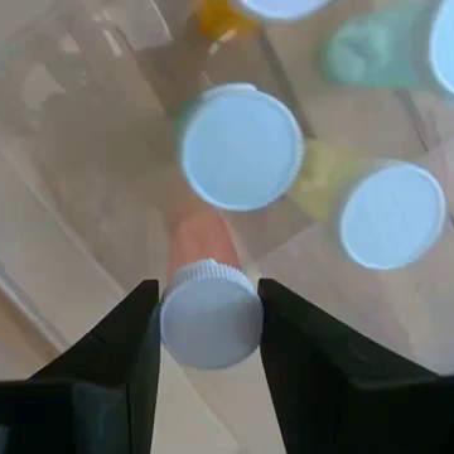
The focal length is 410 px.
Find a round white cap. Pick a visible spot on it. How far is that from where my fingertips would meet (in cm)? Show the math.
Where the fingertips would meet: pixel (213, 295), depth ≈ 10.9 cm
Round white cap: pixel (395, 206), depth ≈ 9.0 cm
Forward = object depth - fingertip depth = 9.0 - 10.9 = -1.9 cm
Right of the fingertips ≈ 3.8 cm
Down from the fingertips ≈ -2.3 cm
Straight-line distance = √(forward² + right² + down²) = √((-1.9)² + 3.8² + (-2.3)²) = 4.8 cm
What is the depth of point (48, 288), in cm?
17.0
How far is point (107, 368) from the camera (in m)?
0.062
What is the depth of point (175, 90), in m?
0.147
